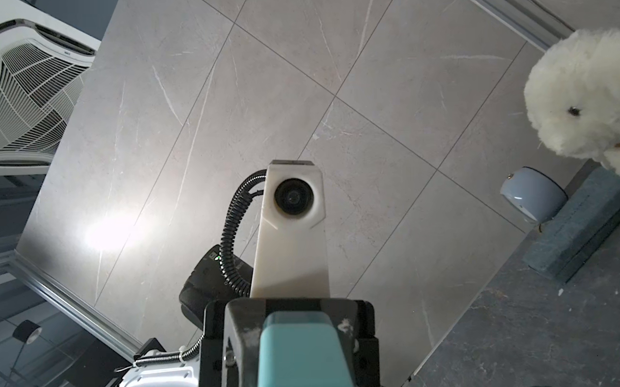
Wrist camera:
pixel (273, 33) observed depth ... 669 mm
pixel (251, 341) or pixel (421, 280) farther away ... pixel (421, 280)
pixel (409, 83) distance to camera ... 643 mm
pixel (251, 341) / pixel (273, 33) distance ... 647 mm
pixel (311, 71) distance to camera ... 665 mm
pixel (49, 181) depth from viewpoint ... 767 mm
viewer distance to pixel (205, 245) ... 724 mm
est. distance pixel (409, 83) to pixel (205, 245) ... 542 mm
